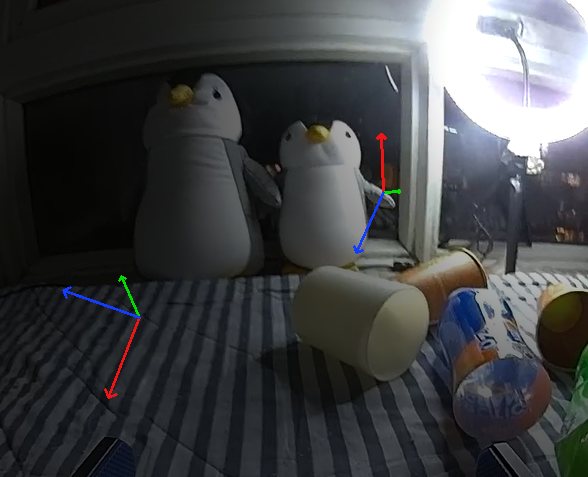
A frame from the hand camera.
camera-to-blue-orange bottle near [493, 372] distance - 217 millimetres
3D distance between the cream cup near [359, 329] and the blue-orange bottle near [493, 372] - 102 millimetres
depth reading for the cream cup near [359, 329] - 287 millimetres
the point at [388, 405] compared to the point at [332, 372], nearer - The point at [388, 405]
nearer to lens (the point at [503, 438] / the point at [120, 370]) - The point at [503, 438]
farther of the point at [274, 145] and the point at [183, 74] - The point at [274, 145]
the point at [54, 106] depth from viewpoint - 615 millimetres
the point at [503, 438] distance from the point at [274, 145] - 513 millimetres
